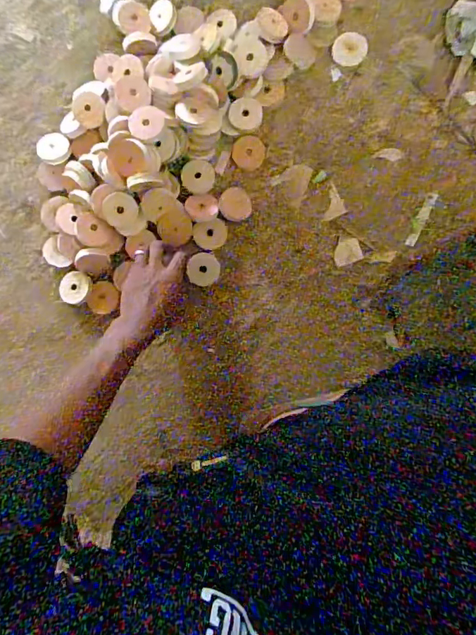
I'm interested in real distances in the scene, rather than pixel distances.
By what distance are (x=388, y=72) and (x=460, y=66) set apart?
102mm

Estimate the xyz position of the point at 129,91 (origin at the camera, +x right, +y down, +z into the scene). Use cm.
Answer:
(-15.5, -32.6, 63.5)

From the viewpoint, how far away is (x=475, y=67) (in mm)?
638

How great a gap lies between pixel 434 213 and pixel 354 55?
260 millimetres

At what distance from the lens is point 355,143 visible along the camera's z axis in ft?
2.22

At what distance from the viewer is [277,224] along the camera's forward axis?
697 millimetres

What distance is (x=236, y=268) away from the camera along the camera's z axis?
68.5cm

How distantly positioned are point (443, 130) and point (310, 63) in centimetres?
22.2

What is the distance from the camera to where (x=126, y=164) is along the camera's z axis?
619 millimetres

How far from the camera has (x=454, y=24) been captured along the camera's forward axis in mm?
634

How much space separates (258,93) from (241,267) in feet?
0.86

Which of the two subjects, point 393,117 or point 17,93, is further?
point 17,93

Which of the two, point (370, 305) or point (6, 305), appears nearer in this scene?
point (370, 305)

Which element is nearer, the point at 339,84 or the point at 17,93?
the point at 339,84

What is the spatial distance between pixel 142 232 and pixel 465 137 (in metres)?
0.50

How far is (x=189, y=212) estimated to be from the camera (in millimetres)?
674

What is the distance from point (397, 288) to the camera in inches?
25.88

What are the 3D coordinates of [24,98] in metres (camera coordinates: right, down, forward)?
(-0.359, -0.370, 0.743)

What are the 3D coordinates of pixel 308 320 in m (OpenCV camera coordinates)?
(0.105, 0.005, 0.664)

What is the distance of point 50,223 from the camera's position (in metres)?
0.66

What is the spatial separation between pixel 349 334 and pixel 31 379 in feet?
1.62
